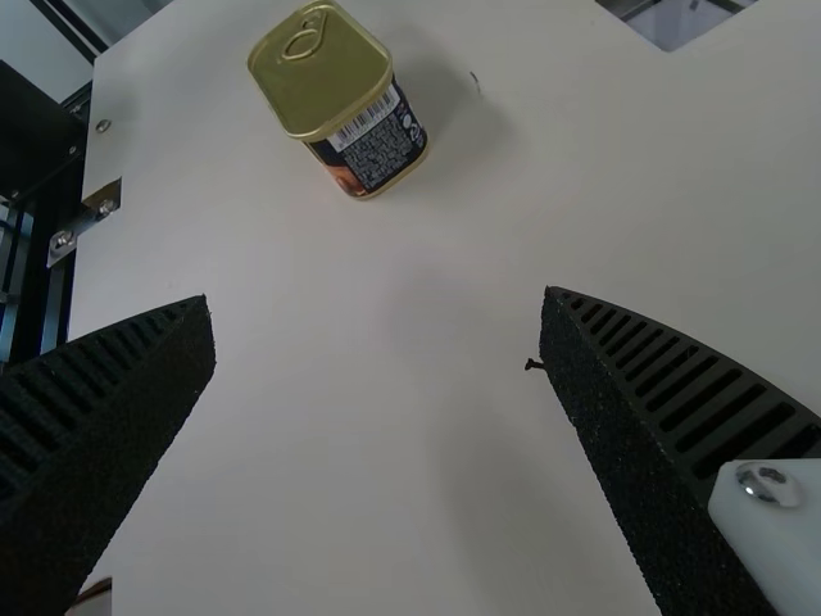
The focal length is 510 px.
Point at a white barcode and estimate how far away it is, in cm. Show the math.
Pixel: (386, 103)
Edges: (333, 147), (397, 93)
Apparent size = √((397 − 333)² + (147 − 93)²) = 84 px
Actual size ≈ 3.6 cm
Depth = focal length × actual size / apparent size = 510 × 3.6 / 84 = 21.9 cm
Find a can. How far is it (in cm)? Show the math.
Pixel: (321, 69)
Edges: (292, 138), (391, 61)
Apparent size = √((391 − 292)² + (138 − 61)²) = 125 px
Actual size ≈ 5.4 cm
Depth = focal length × actual size / apparent size = 510 × 5.4 / 125 = 22.0 cm
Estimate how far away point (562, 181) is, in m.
0.20
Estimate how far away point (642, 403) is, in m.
0.08
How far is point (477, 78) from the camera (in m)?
0.26
